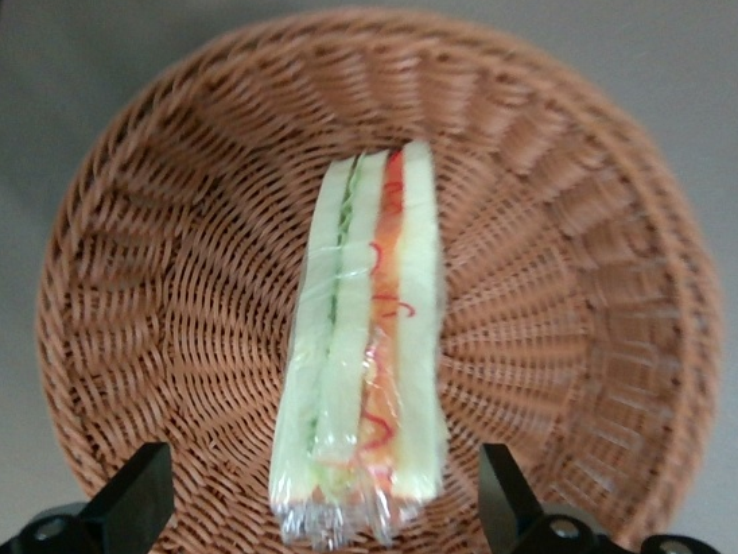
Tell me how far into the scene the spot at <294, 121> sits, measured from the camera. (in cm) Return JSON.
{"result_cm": 24.2}
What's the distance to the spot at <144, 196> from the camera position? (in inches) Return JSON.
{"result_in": 9.4}
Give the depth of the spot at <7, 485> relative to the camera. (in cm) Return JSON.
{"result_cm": 31.6}
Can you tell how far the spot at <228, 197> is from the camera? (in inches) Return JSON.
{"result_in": 10.2}
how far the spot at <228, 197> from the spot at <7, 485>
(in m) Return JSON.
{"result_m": 0.233}
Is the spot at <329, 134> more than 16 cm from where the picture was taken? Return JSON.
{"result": true}
